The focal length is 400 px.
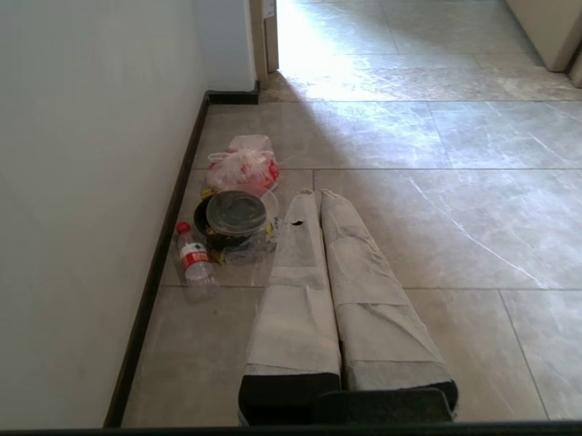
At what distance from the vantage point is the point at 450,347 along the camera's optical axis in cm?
78.8

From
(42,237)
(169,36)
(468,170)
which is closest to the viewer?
(42,237)

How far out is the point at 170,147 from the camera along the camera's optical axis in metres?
1.015

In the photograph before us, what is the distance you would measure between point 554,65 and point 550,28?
0.521ft

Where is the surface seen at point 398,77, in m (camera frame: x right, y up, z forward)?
(0.410, 0.539, 1.531)

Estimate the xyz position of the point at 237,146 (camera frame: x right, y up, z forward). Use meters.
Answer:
(-0.146, 0.197, 1.087)

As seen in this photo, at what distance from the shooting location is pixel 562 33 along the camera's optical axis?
1469 millimetres

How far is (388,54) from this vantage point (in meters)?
1.672

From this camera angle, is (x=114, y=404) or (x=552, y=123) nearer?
(x=114, y=404)

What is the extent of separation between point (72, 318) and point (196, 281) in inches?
12.25

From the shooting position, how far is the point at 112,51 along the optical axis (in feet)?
2.262

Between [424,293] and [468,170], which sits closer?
[424,293]

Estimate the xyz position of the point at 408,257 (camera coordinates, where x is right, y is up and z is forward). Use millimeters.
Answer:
(278, -94, 939)

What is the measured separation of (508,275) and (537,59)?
1163 mm

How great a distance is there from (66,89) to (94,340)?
390 mm

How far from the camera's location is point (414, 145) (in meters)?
1.239

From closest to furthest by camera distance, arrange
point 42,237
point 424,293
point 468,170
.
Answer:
point 42,237 → point 424,293 → point 468,170

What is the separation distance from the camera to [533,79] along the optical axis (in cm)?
150.5

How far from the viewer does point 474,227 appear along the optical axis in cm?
100.1

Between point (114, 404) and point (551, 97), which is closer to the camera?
point (114, 404)

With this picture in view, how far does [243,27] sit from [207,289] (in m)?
0.848

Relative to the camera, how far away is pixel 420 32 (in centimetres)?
181.9

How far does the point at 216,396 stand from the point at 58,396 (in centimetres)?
28.1
